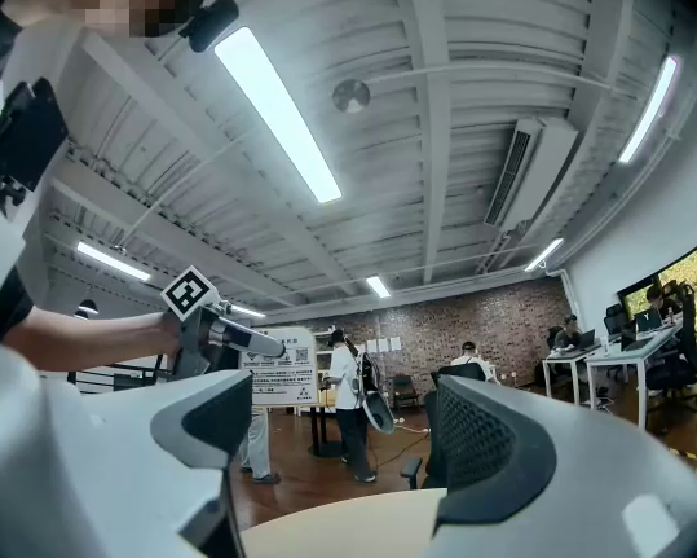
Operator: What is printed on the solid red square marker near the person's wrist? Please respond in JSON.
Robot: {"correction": "The marker near the wrist is not solid red; it is black and white.", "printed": "a blocky black-and-white pattern"}
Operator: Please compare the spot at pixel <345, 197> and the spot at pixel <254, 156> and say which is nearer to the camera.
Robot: the spot at pixel <254, 156>
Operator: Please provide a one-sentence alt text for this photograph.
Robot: A wide-angle view between two gripper jaws shows people standing and sitting in an office-like room beneath a white beamed ceiling.
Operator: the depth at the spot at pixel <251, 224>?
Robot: 2.35 m
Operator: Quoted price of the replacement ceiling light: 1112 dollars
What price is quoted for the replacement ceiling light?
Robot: 1112 dollars
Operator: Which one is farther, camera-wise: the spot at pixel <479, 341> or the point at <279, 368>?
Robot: the spot at pixel <479, 341>
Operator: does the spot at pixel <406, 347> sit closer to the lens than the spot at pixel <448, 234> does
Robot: no
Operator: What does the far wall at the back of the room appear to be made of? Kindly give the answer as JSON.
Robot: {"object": "far wall", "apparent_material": "brick"}
